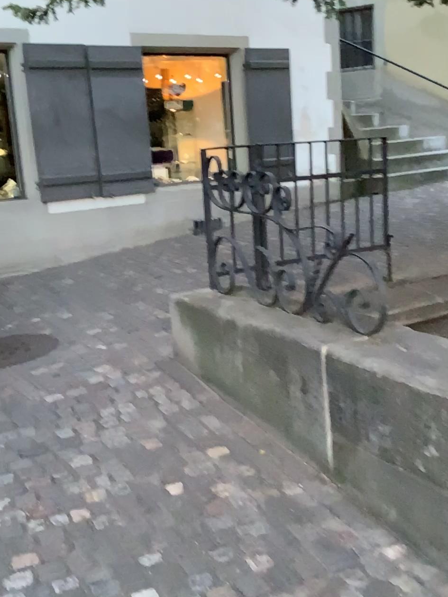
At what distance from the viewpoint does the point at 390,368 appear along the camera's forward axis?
2.63 metres

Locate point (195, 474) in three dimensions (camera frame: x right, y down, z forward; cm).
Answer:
(-12, 72, 311)

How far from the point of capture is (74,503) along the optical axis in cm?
294

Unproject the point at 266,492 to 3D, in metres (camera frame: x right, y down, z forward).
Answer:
(0.16, 0.75, 2.97)

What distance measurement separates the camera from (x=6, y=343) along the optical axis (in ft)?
15.7

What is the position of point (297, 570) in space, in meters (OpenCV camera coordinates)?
(0.24, 0.88, 2.48)

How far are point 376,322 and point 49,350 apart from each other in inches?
89.0

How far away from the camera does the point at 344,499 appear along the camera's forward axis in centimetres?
291

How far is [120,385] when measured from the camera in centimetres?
408

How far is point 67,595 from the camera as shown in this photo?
2389 millimetres

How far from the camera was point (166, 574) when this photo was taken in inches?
97.7

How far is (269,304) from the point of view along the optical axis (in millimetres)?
3808

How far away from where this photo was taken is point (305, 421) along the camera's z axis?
3.13 metres
